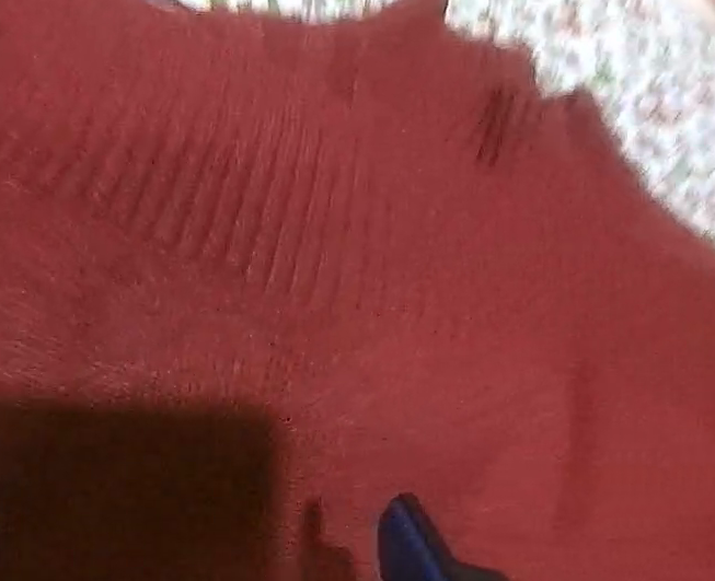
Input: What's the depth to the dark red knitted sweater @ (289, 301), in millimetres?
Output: around 180 mm
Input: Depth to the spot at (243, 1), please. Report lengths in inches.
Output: around 8.3 in
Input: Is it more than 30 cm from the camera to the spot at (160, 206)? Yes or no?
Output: no
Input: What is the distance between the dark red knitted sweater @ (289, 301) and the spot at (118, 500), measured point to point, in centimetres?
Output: around 7.0 cm
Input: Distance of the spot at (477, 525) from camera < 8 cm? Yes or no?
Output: no
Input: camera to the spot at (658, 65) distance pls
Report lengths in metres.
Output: around 0.334 m
